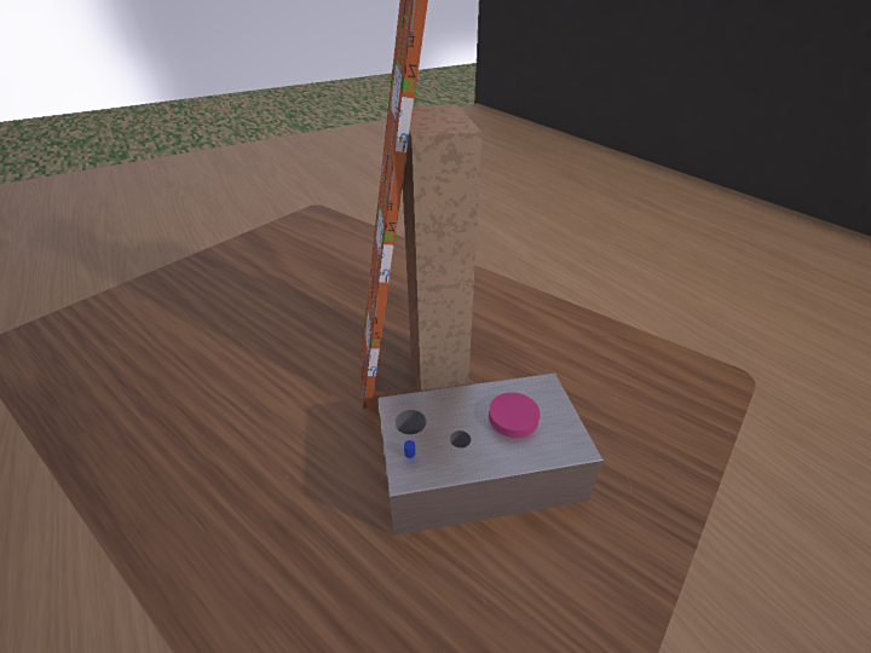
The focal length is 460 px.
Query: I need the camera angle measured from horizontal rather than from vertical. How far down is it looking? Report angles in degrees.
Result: 38°
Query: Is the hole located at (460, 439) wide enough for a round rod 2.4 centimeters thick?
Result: nope
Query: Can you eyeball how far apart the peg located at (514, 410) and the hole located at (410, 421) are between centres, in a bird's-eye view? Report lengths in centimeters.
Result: 6.0 centimeters
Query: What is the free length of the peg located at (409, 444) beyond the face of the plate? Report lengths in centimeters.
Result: 0.8 centimeters
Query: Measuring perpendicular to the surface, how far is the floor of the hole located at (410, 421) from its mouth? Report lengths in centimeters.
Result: 1.9 centimeters
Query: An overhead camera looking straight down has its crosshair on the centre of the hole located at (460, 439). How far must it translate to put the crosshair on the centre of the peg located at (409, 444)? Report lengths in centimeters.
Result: 2.9 centimeters
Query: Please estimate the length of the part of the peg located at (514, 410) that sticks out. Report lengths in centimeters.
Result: 0.6 centimeters
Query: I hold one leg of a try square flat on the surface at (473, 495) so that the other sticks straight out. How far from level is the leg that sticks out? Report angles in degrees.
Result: 0°
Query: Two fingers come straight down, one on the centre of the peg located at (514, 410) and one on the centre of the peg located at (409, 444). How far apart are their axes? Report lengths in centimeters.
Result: 6.4 centimeters
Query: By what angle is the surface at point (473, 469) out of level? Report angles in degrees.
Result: 0°
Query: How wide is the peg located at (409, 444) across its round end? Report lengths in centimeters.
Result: 0.6 centimeters
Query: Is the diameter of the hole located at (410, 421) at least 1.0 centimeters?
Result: yep
